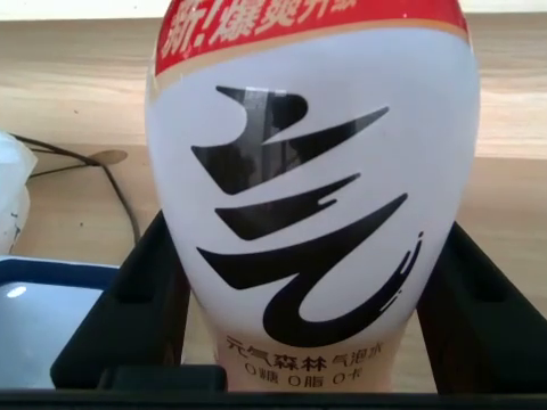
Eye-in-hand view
larger camera distance the spot at pixel column 535, row 270 or the spot at pixel column 427, row 68: spot at pixel column 535, row 270
camera depth of the spot at pixel column 328, row 256 (metres): 0.07
the spot at pixel column 362, row 177 camera depth (metres): 0.06
viewer distance to the spot at pixel column 546, row 216 (metres): 0.32
the spot at pixel column 359, row 115 distance to camera (metres): 0.06
the spot at pixel column 227, row 265 range from camera (metres): 0.08
measured distance the spot at pixel column 328, row 256 to the spot at pixel column 427, row 68 (metres): 0.04
